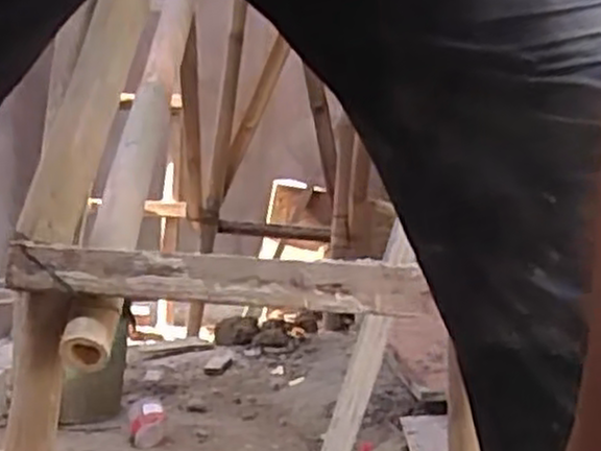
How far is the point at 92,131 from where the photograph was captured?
91.1 cm

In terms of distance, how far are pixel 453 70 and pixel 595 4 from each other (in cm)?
8.2

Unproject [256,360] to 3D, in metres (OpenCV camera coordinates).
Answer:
(-0.146, 0.437, 2.535)

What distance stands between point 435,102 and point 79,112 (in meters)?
0.532

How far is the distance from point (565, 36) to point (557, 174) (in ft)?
0.258

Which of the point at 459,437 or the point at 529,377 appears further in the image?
the point at 459,437

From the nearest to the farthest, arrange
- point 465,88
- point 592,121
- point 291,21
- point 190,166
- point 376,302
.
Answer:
point 592,121
point 465,88
point 291,21
point 376,302
point 190,166

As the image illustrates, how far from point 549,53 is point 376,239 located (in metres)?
2.463

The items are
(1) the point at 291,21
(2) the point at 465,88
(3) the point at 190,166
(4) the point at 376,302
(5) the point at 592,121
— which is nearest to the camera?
(5) the point at 592,121

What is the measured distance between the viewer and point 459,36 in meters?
0.485

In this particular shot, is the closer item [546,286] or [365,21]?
[546,286]

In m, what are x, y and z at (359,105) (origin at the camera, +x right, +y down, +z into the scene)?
(0.038, -0.079, 0.546)

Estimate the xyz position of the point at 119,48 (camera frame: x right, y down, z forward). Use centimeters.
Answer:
(-20.9, -20.2, 91.4)

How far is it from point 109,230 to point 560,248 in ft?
2.188

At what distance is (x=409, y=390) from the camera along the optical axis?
1773 mm

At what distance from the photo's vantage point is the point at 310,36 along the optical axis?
1.860 feet

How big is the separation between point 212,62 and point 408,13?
2.374 m

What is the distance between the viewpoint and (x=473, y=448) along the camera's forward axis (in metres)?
0.851

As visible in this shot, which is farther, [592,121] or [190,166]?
[190,166]

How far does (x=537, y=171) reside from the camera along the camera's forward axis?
0.461 m

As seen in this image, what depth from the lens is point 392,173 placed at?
1.763 feet

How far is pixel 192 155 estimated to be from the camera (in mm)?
2613

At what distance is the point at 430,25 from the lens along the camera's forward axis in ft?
1.628
